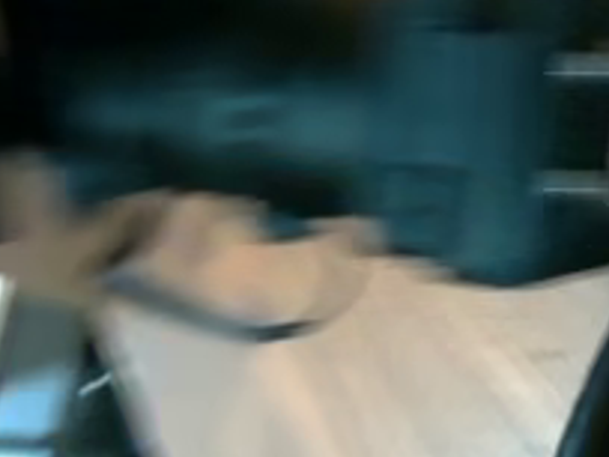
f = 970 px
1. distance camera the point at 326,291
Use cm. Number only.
55
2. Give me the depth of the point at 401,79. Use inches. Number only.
7
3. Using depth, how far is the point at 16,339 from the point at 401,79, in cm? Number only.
226
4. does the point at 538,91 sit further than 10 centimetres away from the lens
Yes
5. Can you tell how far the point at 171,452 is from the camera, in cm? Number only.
72
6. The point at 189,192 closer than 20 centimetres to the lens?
No
